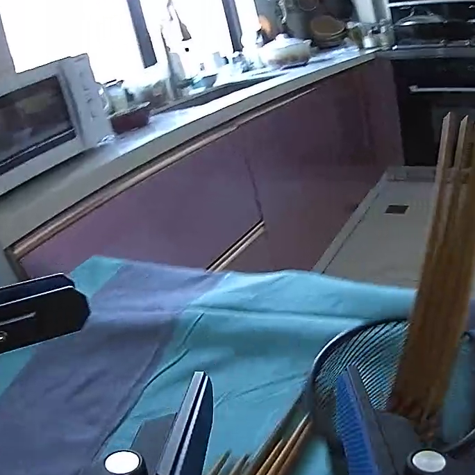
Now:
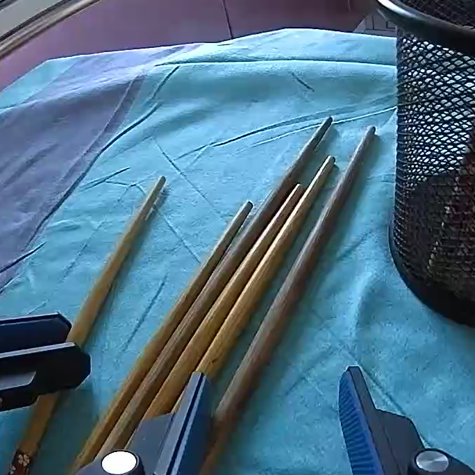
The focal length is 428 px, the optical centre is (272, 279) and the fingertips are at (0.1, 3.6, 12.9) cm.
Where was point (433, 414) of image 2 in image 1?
out of view
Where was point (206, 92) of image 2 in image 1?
[225, 342]
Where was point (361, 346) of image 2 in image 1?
out of view
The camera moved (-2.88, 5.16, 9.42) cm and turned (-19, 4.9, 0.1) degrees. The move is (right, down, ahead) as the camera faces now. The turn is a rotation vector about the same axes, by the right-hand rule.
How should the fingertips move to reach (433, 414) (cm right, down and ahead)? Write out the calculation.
Match in image 1: out of view, so can't triangulate
Depth by eye: about 11.5 cm
Right of the camera: about 4.7 cm
Down from the camera: about 4.0 cm
Offset = (right, down, depth) - fingertips = (4.7, 4.0, 11.5) - (0.1, 3.6, 12.9) = (4.6, 0.4, -1.4) cm
If I closed now, would that point be between the fingertips? maybe
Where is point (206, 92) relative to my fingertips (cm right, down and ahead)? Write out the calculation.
Match in image 1: (225, 342)
Lens distortion: too large to triangulate
Depth by eye: about 23.6 cm
Right of the camera: about -4.0 cm
Down from the camera: about -11.2 cm
Offset = (right, down, depth) - fingertips = (-4.0, -11.2, 23.6) - (0.1, 3.6, 12.9) = (-4.1, -14.8, 10.7) cm
If I closed now, would that point be between the fingertips? no
